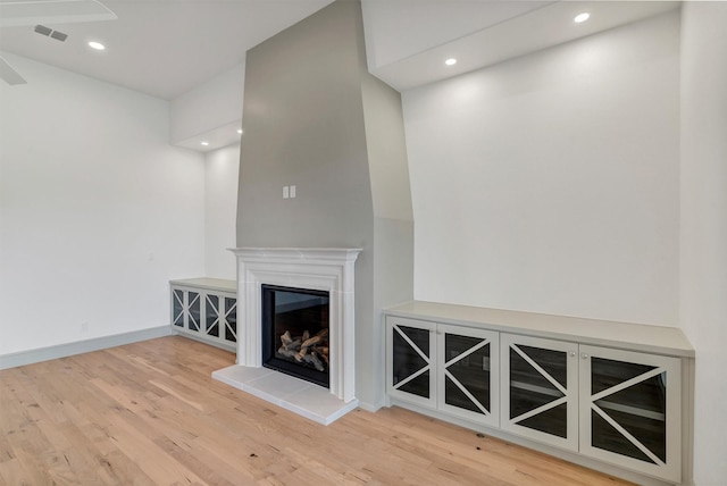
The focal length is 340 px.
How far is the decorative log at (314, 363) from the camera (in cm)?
322.5
